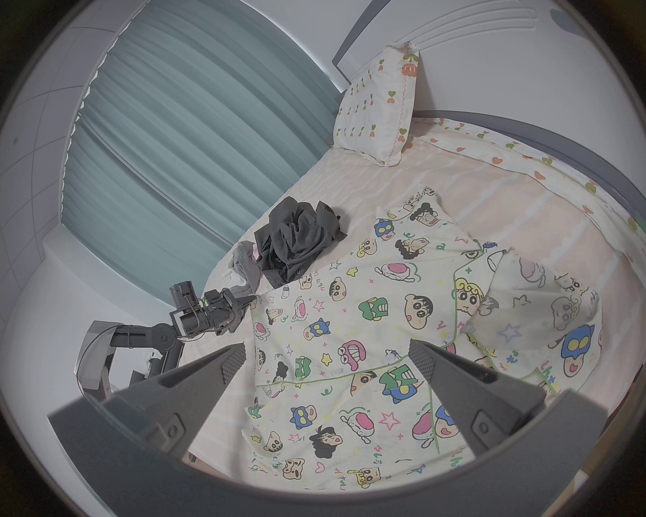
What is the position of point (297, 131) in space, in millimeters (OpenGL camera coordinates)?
(-200, 1006, -1185)

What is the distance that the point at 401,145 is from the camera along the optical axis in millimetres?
453

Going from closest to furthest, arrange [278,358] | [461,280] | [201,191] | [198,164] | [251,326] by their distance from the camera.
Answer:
1. [461,280]
2. [278,358]
3. [251,326]
4. [198,164]
5. [201,191]

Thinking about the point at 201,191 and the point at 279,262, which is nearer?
the point at 279,262

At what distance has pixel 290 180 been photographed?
4.559 ft

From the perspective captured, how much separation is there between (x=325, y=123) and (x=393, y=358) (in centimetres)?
159.9

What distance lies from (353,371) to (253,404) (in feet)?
0.856

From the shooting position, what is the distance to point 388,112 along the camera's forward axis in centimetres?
41.5

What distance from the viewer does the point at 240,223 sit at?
60.60 inches

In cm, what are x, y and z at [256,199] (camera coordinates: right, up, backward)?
(-57.8, 51.8, -143.5)

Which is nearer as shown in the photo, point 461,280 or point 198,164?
point 461,280

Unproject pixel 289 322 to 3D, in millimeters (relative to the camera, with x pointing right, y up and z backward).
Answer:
(-74, -143, -374)

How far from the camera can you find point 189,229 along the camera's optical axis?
144.8 centimetres

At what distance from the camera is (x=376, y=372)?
206 mm

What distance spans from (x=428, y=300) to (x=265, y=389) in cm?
34.8

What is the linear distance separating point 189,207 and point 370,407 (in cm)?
185.5

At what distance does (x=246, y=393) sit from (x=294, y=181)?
145.2 cm

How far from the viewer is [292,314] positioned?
0.379 m

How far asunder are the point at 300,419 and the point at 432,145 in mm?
694

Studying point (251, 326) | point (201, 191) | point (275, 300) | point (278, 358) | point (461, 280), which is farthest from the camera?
point (201, 191)

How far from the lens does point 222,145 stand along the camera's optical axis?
3.609ft

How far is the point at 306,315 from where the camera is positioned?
0.352 metres

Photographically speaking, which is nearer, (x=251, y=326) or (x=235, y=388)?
(x=235, y=388)
